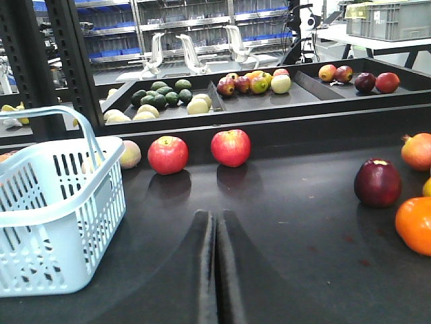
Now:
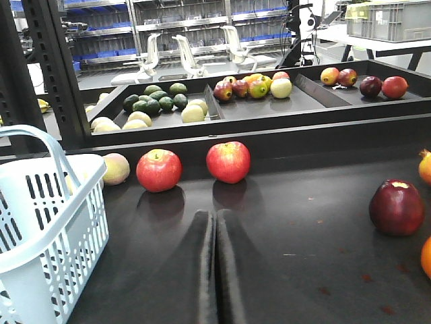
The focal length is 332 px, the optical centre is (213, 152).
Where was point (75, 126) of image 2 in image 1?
[90, 116]
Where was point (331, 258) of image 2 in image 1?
[320, 225]
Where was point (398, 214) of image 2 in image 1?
[378, 187]
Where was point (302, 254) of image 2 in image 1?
[294, 222]
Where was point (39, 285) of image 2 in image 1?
[75, 237]
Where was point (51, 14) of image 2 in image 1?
[71, 13]
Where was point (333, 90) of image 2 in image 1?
[330, 86]
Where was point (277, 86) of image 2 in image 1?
[277, 81]
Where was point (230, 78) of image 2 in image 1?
[233, 75]
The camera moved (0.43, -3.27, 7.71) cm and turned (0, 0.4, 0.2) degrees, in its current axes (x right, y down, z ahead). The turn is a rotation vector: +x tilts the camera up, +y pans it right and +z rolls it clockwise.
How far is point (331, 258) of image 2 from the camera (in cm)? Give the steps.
Match in image 1: (320, 225)
Lens distortion: small
Without the rotation = (320, 225) rotated by (0, -0.4, -0.2) degrees = (318, 224)
Parallax in y = 224 − 258 = -34 px
Pixels from centre = 224 − 152 = 72 px
Depth = (focal length × move down − pixels from centre × move ahead) / parallax = (332 × (-3.27) − 72 × 7.71) / (-34) = (-1085.64 − 555.12) / (-34) = -1640.76 / (-34) = 48.3 cm
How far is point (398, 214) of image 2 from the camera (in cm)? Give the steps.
Match in image 1: (378, 187)
Lens distortion: small
Without the rotation = (378, 187) rotated by (0, -0.4, -0.2) degrees = (375, 186)
Parallax in y = 186 − 214 = -28 px
Pixels from centre = 186 − 152 = 34 px
Depth = (focal length × move down − pixels from centre × move ahead) / parallax = (332 × (-3.27) − 34 × 7.71) / (-28) = (-1085.64 − 262.14) / (-28) = -1347.78 / (-28) = 48.1 cm
